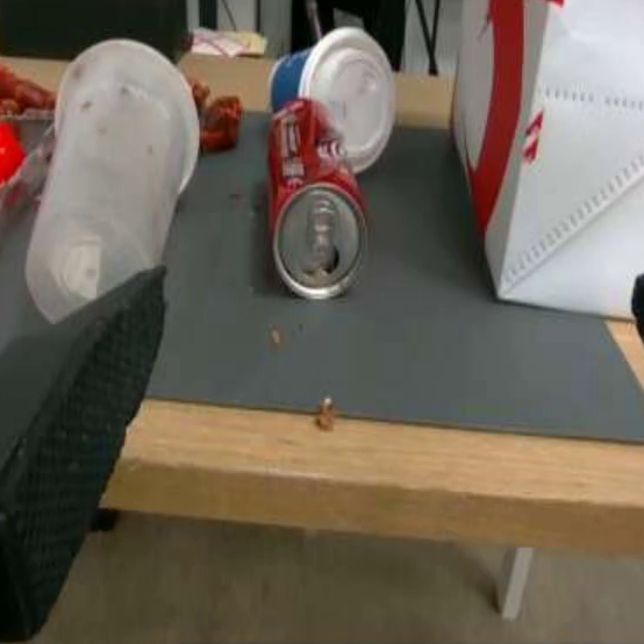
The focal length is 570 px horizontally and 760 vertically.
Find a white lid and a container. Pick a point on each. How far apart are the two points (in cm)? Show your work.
White lid: pixel (349, 77), depth ~ 45.9 cm
Container: pixel (128, 127), depth ~ 31.1 cm
Offset across the image ~ 13.4 cm
Depth offset = 45.9 - 31.1 = 14.8 cm
Straight-line distance = sqrt(offset across the image**2 + depth offset**2) = sqrt(13.4**2 + 14.8**2) = 20.0 cm
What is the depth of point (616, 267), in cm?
33.0
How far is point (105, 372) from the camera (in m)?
0.092
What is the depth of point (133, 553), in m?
1.115
